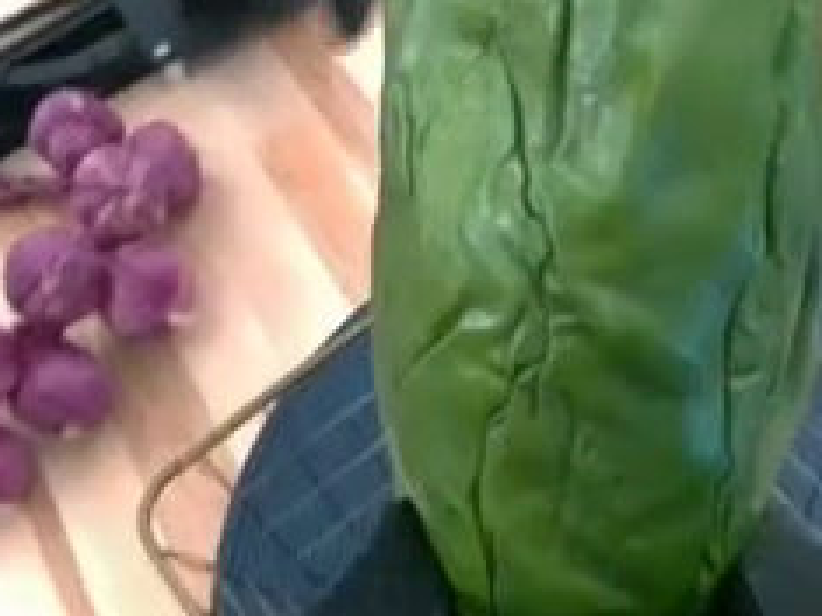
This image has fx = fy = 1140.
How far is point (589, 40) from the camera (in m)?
0.071
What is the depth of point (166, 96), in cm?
70.4
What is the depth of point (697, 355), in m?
0.078
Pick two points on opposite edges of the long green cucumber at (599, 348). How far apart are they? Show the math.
Real span ≈ 3.3 cm
Edges: (377, 342), (814, 355)
Span in pixels = √((814 − 377)² + (355 − 342)²) = 437 px
